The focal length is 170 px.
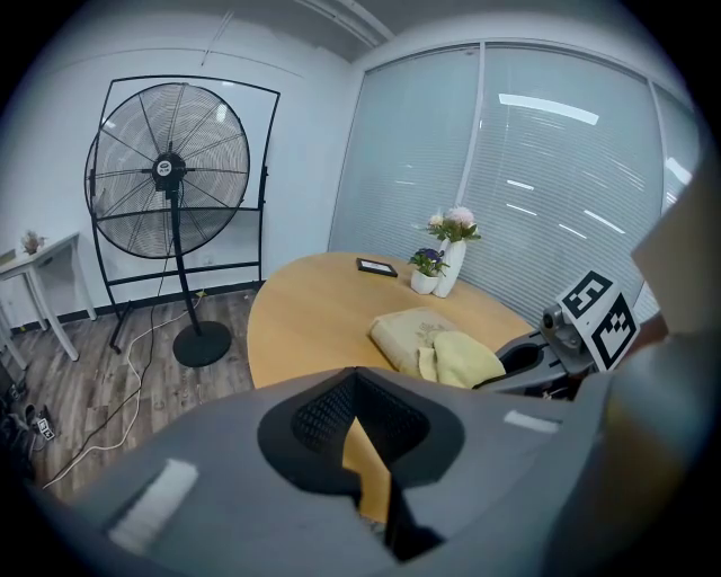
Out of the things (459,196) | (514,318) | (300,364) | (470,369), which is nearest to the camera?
(470,369)

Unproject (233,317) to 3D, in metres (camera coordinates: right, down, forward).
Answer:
(-1.003, 0.244, 1.193)

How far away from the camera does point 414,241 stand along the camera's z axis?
3.431ft

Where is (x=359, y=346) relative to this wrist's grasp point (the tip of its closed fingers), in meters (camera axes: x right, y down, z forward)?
(-0.004, 0.047, 0.168)

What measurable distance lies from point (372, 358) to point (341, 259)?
48.2cm

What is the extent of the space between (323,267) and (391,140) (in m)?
1.188

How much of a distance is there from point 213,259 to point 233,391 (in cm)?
109.7

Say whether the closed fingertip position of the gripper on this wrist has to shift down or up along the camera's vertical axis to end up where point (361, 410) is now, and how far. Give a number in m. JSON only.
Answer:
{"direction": "down", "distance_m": 0.023}

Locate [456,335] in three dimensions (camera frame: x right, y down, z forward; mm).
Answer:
(151, 73, 231)

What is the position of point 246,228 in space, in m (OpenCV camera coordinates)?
(-0.943, -0.503, 1.250)

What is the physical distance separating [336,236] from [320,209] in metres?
0.305

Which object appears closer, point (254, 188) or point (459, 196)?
point (459, 196)

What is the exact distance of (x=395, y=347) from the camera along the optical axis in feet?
0.802

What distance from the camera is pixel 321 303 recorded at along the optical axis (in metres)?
0.365

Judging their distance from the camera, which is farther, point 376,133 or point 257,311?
point 376,133

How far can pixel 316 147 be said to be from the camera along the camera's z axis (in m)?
1.235

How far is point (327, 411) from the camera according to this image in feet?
0.227

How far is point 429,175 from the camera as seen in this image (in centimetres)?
88.8

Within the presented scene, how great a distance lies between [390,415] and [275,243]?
1.674 m

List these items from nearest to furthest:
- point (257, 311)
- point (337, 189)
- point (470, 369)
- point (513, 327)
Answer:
1. point (470, 369)
2. point (257, 311)
3. point (513, 327)
4. point (337, 189)

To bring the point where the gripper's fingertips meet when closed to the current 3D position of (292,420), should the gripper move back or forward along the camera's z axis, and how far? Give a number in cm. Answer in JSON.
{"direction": "back", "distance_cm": 6.0}

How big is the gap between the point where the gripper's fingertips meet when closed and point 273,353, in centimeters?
17.4

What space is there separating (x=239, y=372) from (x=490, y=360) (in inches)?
45.93

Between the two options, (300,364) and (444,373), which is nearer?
(444,373)

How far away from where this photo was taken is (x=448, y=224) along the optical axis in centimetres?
48.3

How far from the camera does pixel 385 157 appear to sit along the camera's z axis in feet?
3.546

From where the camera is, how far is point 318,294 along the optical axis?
0.396m
